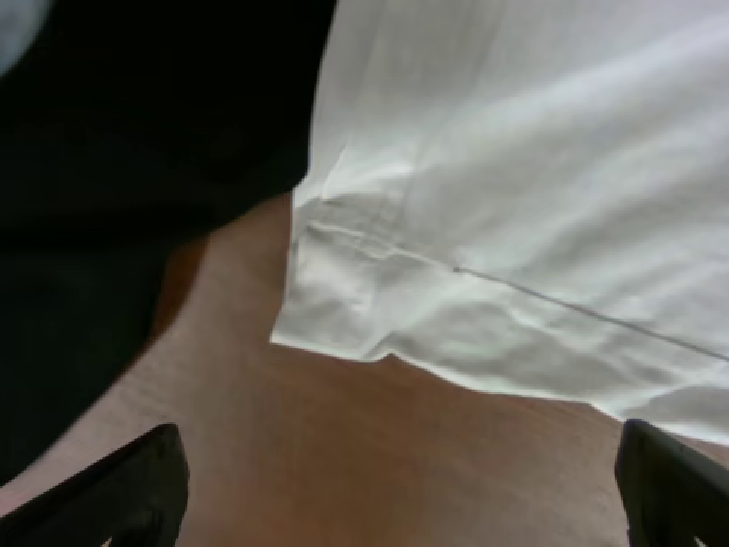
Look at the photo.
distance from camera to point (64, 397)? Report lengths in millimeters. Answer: 193 millimeters
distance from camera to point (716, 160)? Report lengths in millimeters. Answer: 126 millimeters
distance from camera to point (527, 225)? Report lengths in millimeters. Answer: 143 millimeters
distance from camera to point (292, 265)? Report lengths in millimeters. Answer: 163 millimeters
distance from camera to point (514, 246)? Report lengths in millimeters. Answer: 146 millimeters
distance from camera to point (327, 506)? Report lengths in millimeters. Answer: 189 millimeters
